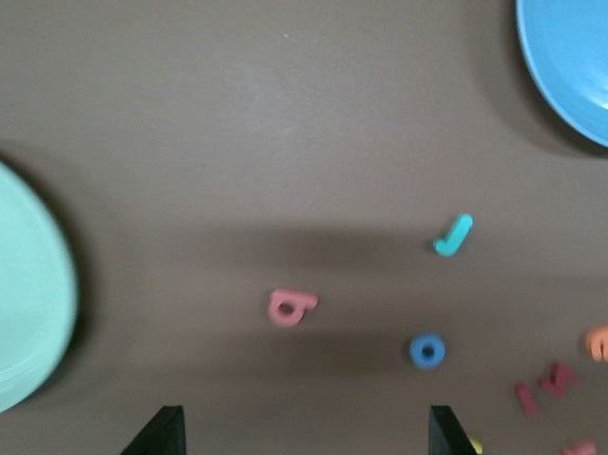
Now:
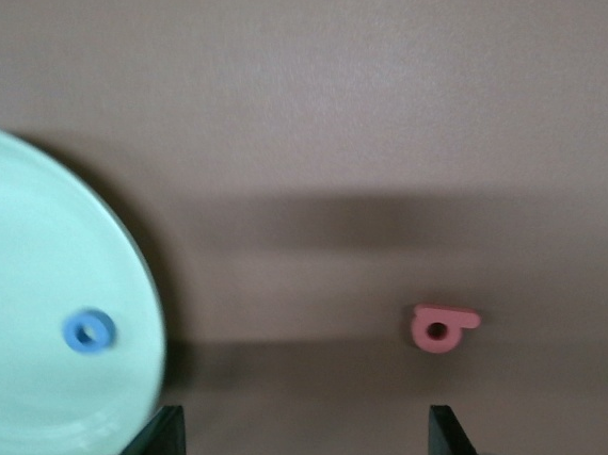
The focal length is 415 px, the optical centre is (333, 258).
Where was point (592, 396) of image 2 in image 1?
[401, 364]
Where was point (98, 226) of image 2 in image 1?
[27, 214]
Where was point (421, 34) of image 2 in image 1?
[279, 97]
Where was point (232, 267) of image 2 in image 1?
[134, 253]
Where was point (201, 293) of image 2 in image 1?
[108, 272]
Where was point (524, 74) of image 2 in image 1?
[349, 131]
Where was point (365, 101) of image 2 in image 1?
[239, 139]
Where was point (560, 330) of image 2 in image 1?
[377, 313]
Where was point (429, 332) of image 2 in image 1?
[281, 311]
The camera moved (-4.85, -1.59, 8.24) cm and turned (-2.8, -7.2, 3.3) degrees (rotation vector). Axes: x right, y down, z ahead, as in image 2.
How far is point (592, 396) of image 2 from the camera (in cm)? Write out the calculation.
Same point in image 1: (401, 364)
Lens distortion: small
With the camera's turn undone = (401, 364) rotated by (2.8, 7.2, -3.3) degrees = (460, 340)
Disparity in x = 460 - 592 = -132 px
Pixels from centre = 460 - 333 = 127 px
Depth = (focal length × move right - pixels from centre × move ahead) / disparity = (415 × (-4.85) - 127 × 8.24) / (-132) = (-2012.75 - 1046.48) / (-132) = -3059.23 / (-132) = 23.2 cm
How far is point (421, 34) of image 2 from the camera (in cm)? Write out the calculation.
Same point in image 1: (279, 97)
Lens distortion: small
With the camera's turn undone = (279, 97) rotated by (2.8, 7.2, -3.3) degrees = (321, 77)
Disparity in x = 321 - 421 = -100 px
Pixels from centre = 321 - 333 = -12 px
Depth = (focal length × move right - pixels from centre × move ahead) / disparity = (415 × (-4.85) - (-12) × 8.24) / (-100) = (-2012.75 - (-98.88)) / (-100) = -1913.87 / (-100) = 19.1 cm
